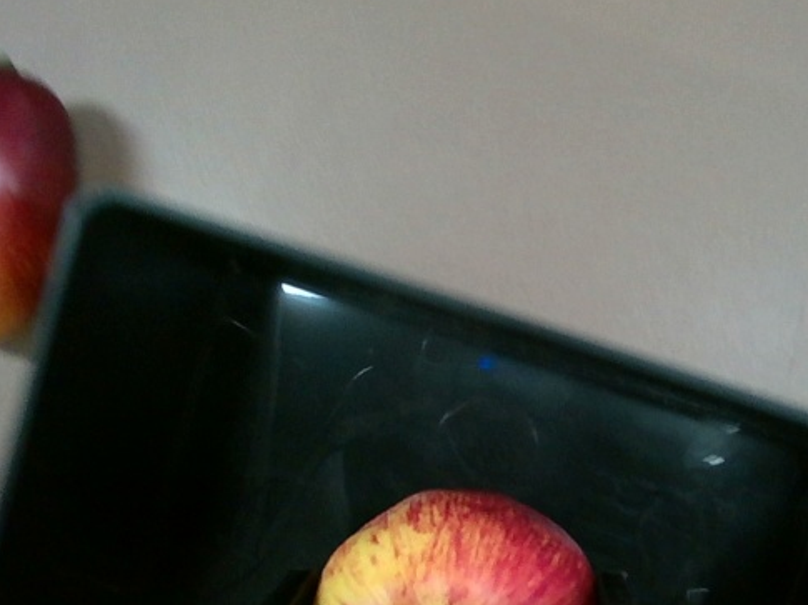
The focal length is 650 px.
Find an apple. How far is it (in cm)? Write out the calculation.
Position in the image: (17, 172)
Opposite edges: (16, 72), (16, 335)
Size in pixels = 335 - 72 = 263 px
Real size: about 11.0 cm
Distance from the camera = focal length * real size / size in pixels = 650 * 11.0 / 263 = 27.2 cm
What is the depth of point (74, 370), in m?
0.224
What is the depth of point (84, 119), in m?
0.298
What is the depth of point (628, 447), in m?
0.298
